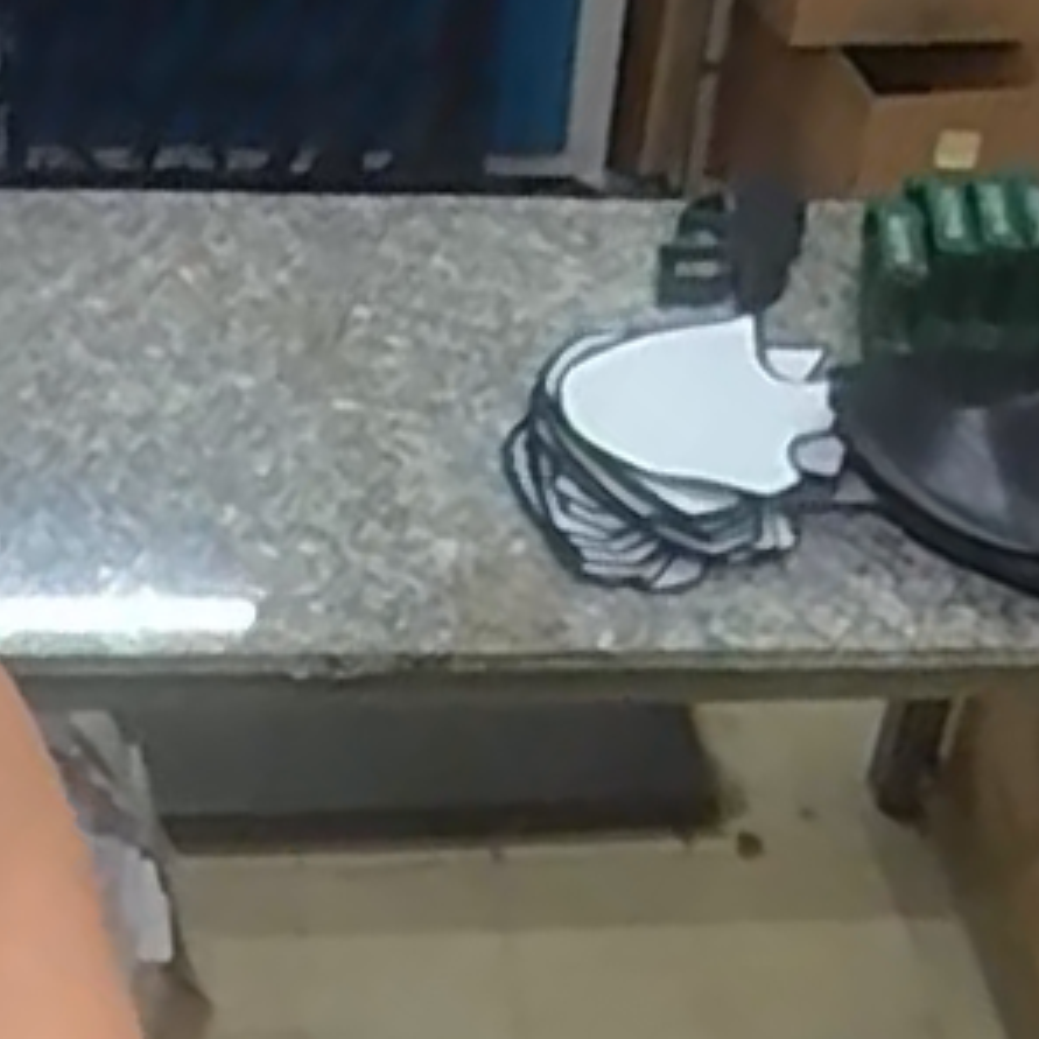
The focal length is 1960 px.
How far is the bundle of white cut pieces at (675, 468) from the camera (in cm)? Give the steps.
Edges: (502, 454), (846, 456)
True size ≈ 23.7 cm
Apparent size = √((846 − 502)² + (456 − 454)²) = 344 px
Depth = focal length × true size / apparent size = 1960 × 23.7 / 344 = 135.0 cm
